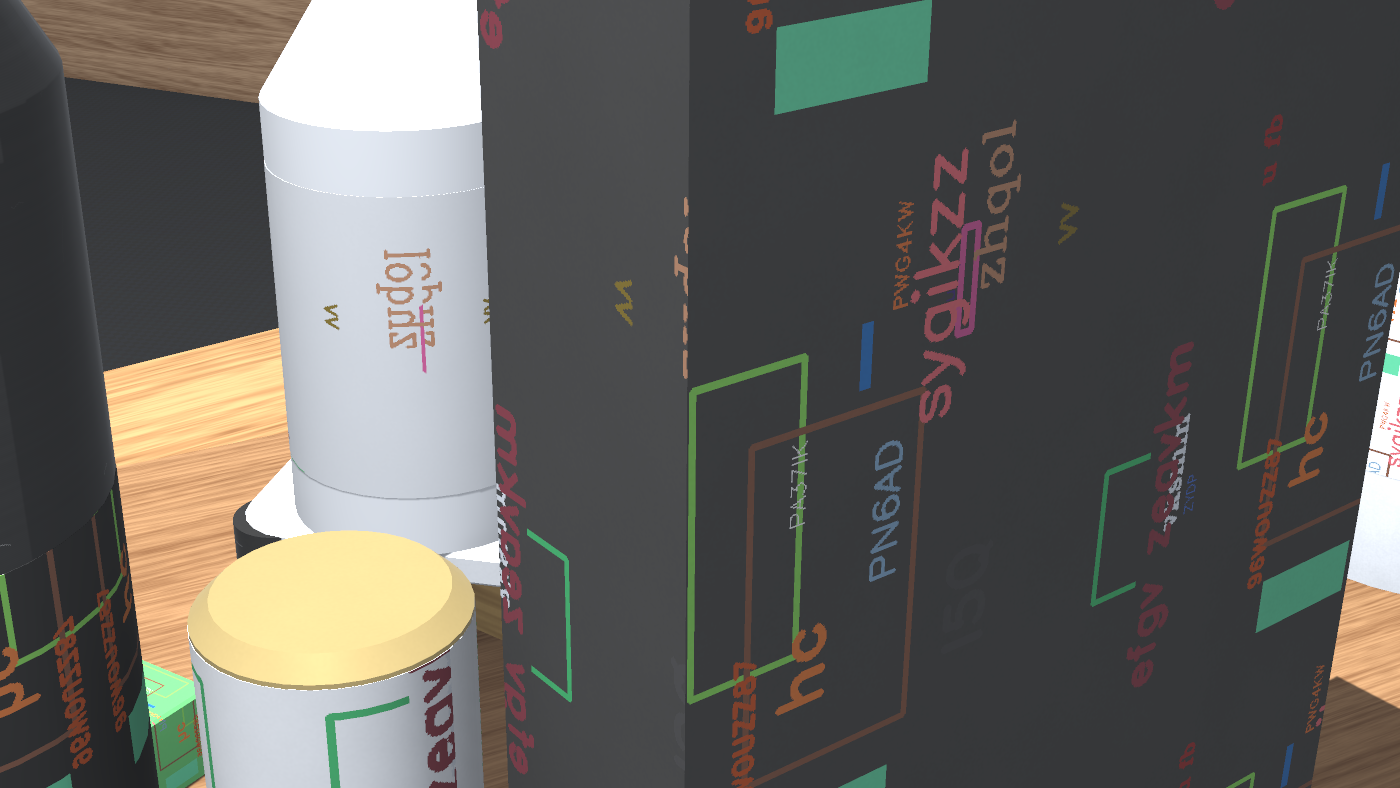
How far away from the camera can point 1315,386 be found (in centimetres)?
39.1

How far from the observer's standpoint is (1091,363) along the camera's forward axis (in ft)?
1.121

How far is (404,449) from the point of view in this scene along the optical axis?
432 millimetres

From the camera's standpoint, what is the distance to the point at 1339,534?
0.418m

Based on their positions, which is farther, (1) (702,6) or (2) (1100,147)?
(2) (1100,147)

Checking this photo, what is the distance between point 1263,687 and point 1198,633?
0.116 feet

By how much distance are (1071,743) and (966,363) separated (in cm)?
10.0

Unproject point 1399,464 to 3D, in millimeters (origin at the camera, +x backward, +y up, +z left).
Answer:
(-606, -22, -222)

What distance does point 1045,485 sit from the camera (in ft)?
1.134

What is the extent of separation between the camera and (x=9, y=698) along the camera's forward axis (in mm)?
330

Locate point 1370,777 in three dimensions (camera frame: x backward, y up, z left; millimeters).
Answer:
(-531, -106, -186)

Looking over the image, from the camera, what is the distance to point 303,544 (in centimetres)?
37.2

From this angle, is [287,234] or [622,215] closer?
[622,215]

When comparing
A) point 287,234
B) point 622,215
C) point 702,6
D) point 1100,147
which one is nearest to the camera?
point 702,6

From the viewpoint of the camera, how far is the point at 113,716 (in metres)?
0.355

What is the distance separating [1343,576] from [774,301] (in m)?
0.199

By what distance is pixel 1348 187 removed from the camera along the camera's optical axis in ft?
1.227

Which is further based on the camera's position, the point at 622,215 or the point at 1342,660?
the point at 1342,660

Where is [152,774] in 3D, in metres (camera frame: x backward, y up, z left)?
(-0.379, -0.075, 0.108)

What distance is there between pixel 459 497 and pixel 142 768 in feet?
0.326

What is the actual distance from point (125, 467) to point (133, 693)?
34.8 cm

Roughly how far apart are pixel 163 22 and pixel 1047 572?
360.2cm

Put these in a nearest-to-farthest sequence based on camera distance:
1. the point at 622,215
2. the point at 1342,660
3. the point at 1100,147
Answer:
the point at 622,215 → the point at 1100,147 → the point at 1342,660
